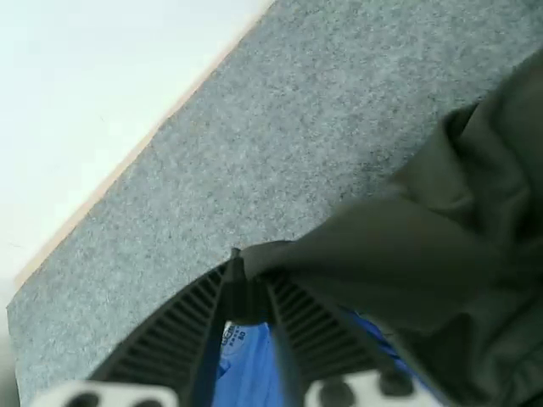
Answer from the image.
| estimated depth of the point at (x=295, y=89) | 14 in |
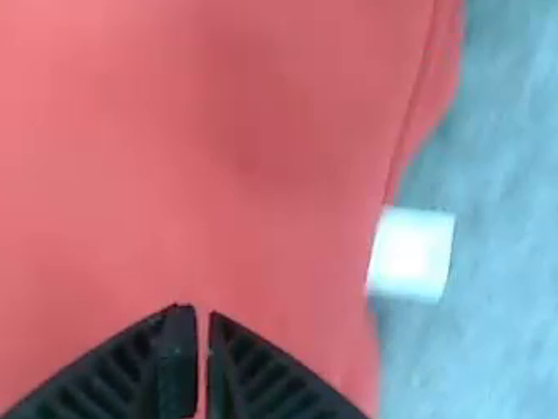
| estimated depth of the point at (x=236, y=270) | 7 in |
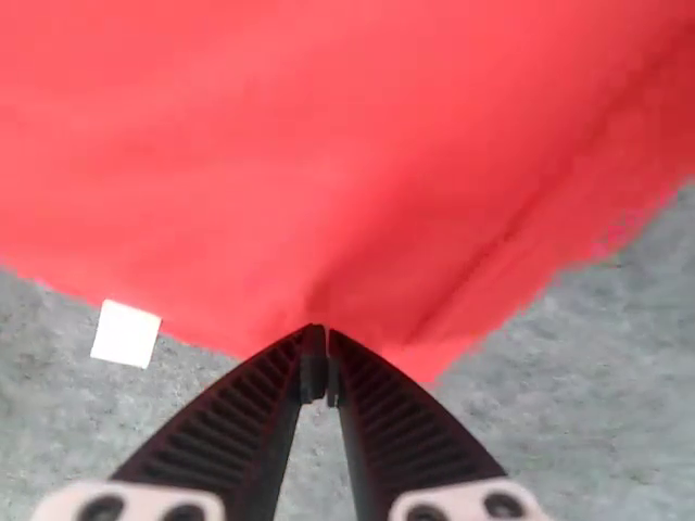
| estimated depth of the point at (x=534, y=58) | 5 in |
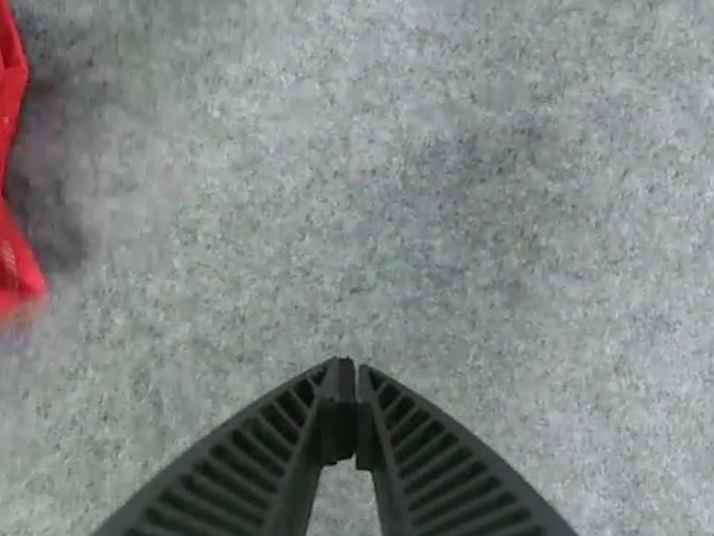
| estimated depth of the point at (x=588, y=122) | 12 in |
